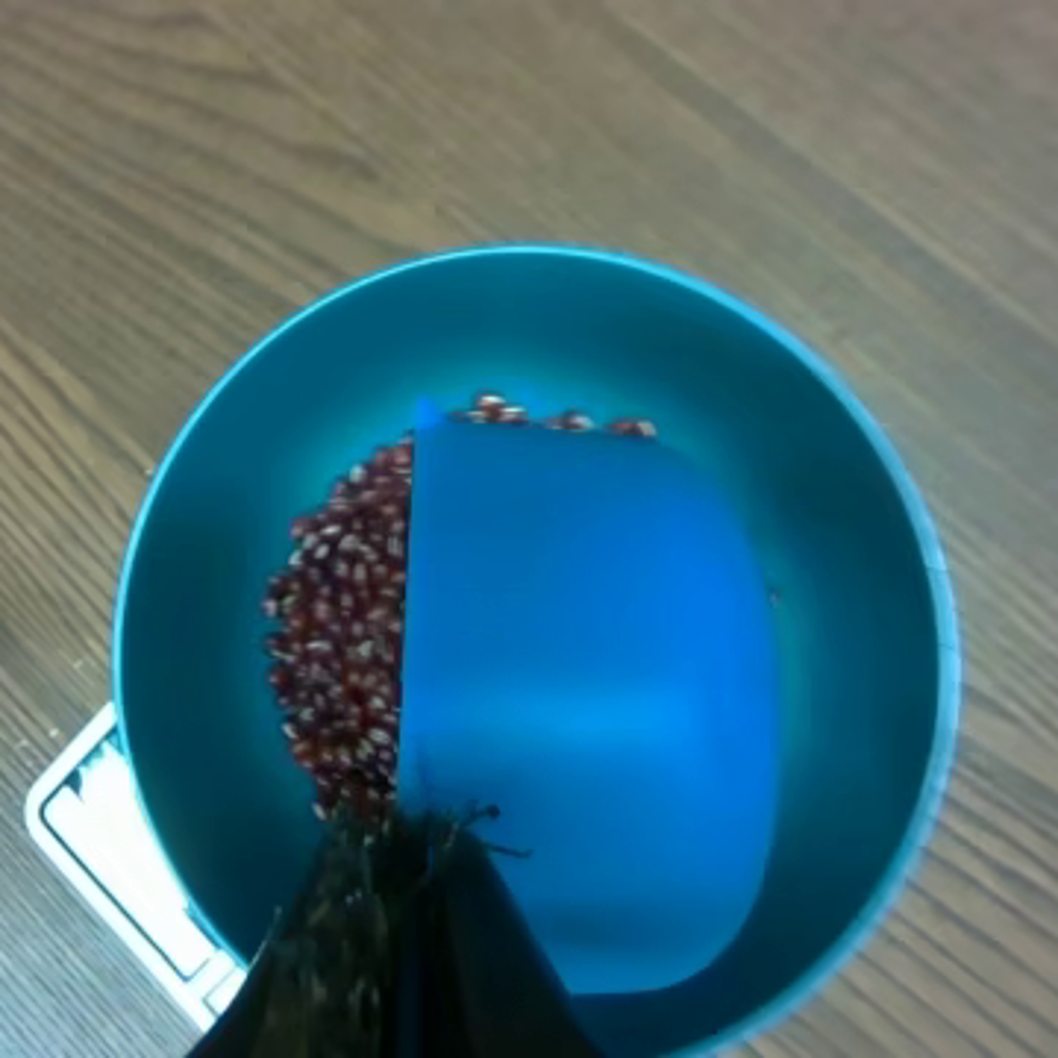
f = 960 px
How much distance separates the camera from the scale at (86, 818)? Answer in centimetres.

about 28.0 centimetres

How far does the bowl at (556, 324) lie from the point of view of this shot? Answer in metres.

about 0.221 metres

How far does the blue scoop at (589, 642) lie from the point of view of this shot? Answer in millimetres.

about 107 millimetres

